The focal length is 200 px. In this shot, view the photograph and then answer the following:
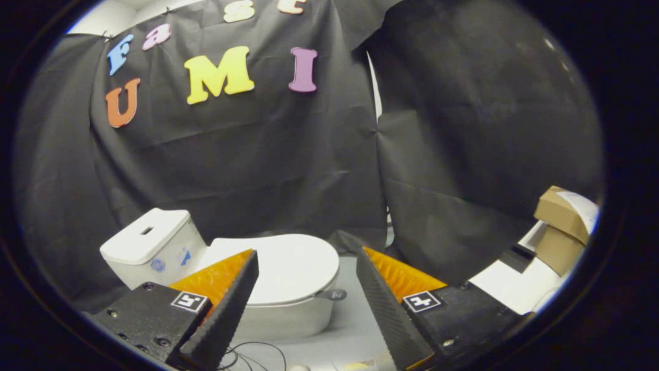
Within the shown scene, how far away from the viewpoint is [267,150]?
3.425 ft

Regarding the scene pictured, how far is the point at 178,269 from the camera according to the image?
16.37 inches

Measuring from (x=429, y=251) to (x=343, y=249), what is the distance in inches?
24.91

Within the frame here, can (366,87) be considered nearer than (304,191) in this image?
Yes

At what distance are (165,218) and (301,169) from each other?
0.80 m

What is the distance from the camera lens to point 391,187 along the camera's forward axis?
97.7 centimetres

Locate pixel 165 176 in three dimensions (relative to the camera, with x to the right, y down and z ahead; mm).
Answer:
(-978, -43, 897)

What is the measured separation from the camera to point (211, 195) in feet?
3.40

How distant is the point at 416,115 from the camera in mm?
713

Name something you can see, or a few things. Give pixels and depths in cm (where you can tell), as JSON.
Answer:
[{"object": "pale floor", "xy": [354, 332]}, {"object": "black cloth wall", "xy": [255, 159], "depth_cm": 104.1}, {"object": "closed lid", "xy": [292, 267], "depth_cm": 52.0}, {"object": "small handle", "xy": [334, 294]}]

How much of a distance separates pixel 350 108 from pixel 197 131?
85.1 centimetres

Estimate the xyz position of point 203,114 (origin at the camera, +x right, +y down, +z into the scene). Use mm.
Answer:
(-666, -429, 848)

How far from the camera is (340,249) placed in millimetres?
1264

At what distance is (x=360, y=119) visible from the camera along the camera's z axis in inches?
39.74

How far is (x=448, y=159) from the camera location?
0.62m

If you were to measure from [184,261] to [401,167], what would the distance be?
37.78 inches

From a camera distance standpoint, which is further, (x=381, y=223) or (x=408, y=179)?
(x=381, y=223)
